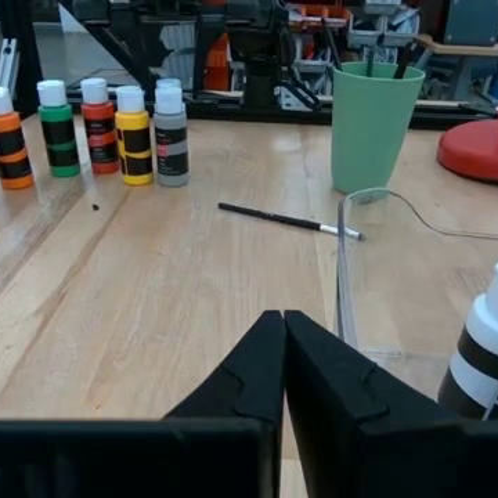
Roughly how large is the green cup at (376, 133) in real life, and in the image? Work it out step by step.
Actual size ≈ 12.5 cm
Edges: (374, 186), (380, 63)
Size in the image = √((380 − 374)² + (186 − 63)²) = 123 px
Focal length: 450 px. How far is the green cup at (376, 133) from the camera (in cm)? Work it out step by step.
Depth = focal length × actual size / size in the image = 450 × 12.5 / 123 = 45.7 cm
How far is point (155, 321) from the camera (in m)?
0.310
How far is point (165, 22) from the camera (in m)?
0.460
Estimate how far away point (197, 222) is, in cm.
42.9
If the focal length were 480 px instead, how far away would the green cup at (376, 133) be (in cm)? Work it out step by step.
Depth = focal length × actual size / size in the image = 480 × 12.5 / 123 = 48.8 cm
